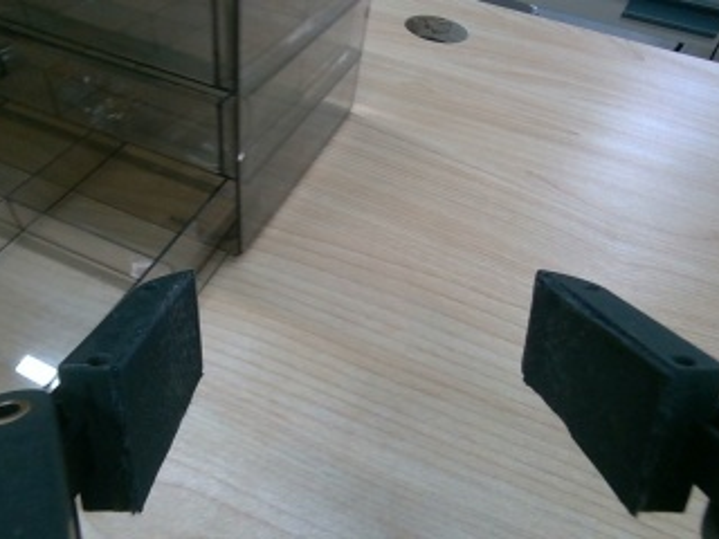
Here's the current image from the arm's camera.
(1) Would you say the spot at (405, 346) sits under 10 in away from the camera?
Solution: Yep
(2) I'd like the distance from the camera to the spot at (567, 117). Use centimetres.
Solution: It's about 31.7 cm away.
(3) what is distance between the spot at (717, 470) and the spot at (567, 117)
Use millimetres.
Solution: The distance is about 289 mm.
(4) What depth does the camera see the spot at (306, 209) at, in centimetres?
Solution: About 22.3 cm from the camera.
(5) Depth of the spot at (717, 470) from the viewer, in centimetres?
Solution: Estimated at 6.8 cm.
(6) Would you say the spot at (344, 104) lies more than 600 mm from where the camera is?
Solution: Nope
